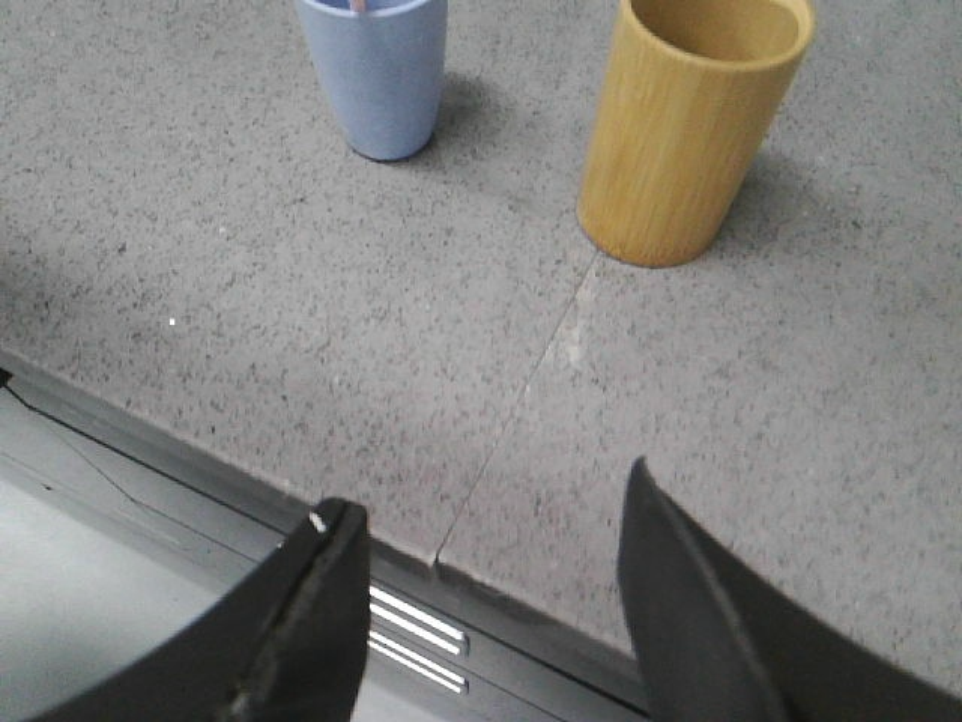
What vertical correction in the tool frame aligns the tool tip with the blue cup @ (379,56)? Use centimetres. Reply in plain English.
The gripper-frame vertical offset from the gripper line to the blue cup @ (379,56) comes out to 7.5 cm up.
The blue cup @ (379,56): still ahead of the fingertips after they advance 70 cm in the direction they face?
nope
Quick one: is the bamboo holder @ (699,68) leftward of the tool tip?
nope
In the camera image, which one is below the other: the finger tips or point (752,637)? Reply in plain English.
Point (752,637) appears below the finger tips in the camera image.
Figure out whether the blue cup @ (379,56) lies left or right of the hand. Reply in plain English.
With the gripper as reference, the blue cup @ (379,56) sits to the left.
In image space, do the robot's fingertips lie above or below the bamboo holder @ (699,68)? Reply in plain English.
In the frame, the robot's fingertips are below the bamboo holder @ (699,68).
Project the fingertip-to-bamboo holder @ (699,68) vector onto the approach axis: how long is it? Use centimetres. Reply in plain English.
The fingertips would come level with the bamboo holder @ (699,68) after a forward move of 21.3 cm.
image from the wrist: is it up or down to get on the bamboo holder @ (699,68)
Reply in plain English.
In my own camera frame, to point at the bamboo holder @ (699,68) I have to go up.
